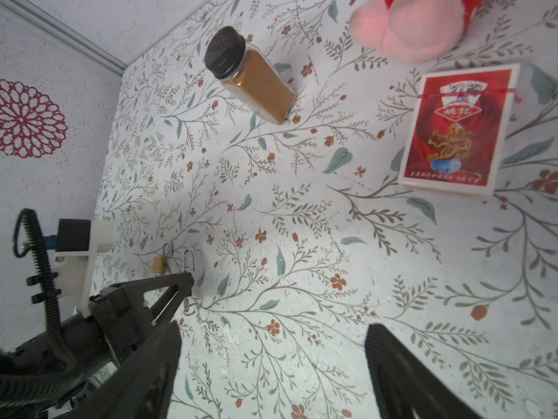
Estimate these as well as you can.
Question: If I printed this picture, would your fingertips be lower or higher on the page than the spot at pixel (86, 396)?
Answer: In the picture, the fingertips appear higher than the spot at pixel (86, 396).

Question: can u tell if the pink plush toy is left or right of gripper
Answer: Looks like right.

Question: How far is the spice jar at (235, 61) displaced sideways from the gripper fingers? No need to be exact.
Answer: From here, 3cm left.

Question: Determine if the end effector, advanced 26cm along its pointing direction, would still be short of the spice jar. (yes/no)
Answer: No

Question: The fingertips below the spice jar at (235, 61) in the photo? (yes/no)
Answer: Yes.

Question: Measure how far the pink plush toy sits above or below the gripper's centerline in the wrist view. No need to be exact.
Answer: 12cm up.

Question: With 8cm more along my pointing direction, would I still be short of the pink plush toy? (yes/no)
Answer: Yes

